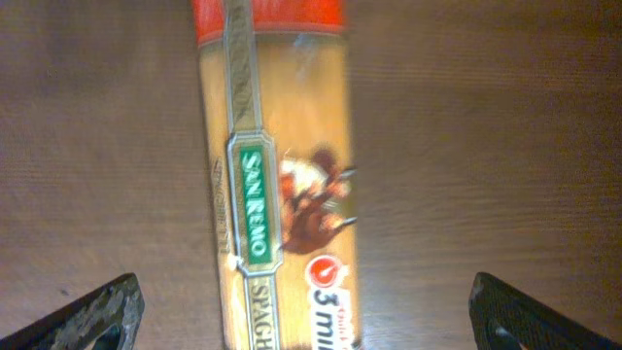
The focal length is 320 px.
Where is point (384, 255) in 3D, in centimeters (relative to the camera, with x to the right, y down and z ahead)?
(5.2, 5.6, 21.6)

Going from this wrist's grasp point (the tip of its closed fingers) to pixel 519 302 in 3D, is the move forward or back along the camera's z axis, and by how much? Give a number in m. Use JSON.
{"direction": "back", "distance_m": 0.023}

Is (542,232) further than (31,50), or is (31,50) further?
(542,232)

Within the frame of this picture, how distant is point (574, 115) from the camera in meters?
0.235

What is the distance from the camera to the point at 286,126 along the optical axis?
0.561 feet

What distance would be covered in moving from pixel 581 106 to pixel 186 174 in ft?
0.946

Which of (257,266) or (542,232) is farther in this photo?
(542,232)

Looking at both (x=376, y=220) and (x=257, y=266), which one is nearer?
(x=257, y=266)

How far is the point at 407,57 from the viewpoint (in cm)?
21.2

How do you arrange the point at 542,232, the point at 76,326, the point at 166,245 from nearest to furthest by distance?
1. the point at 76,326
2. the point at 166,245
3. the point at 542,232

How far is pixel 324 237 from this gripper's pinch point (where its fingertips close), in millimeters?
83

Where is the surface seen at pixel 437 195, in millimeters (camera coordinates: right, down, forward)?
(91, 15, 220)

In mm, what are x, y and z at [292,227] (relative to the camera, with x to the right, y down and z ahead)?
(-9, 30, 176)

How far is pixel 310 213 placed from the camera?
17.6 centimetres

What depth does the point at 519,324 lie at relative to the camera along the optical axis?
68 mm

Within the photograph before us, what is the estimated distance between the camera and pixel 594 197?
0.240 metres

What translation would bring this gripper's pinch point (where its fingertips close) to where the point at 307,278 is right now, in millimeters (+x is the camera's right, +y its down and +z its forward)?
(0, 24, 83)

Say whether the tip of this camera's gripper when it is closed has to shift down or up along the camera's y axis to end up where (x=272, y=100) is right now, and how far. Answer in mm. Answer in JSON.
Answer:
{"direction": "up", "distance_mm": 74}

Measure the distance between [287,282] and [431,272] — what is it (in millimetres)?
108

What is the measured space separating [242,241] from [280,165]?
4.7 cm

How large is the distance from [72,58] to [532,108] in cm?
30.4

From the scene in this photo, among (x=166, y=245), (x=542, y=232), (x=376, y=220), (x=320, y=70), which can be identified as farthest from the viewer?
(x=542, y=232)

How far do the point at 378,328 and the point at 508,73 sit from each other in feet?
0.666

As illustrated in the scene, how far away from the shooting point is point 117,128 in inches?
7.31

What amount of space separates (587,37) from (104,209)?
355 millimetres

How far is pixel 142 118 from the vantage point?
0.188m

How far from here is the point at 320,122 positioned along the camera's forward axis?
0.569 ft
